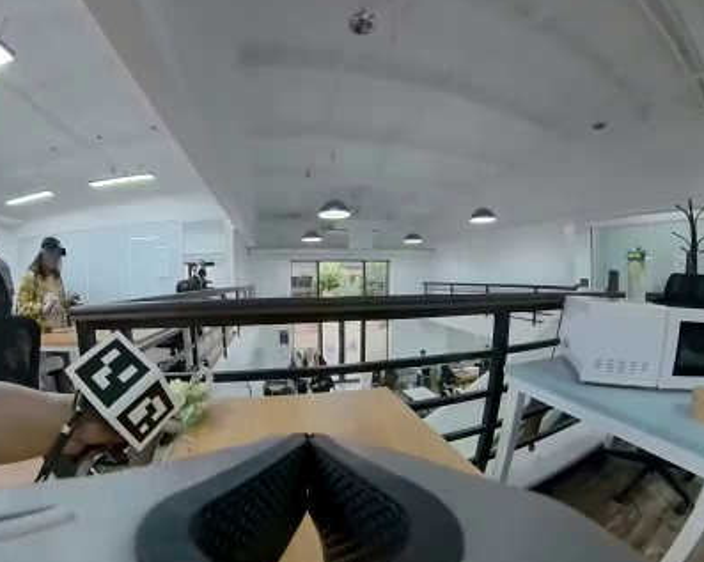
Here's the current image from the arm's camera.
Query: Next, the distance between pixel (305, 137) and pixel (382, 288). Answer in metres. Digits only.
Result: 4.61
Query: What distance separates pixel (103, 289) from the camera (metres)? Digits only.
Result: 3.96
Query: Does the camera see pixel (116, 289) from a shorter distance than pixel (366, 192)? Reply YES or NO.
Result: YES
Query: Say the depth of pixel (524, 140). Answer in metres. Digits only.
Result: 4.44
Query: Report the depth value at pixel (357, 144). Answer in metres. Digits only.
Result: 4.73
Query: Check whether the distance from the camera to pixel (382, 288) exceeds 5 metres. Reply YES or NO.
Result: YES
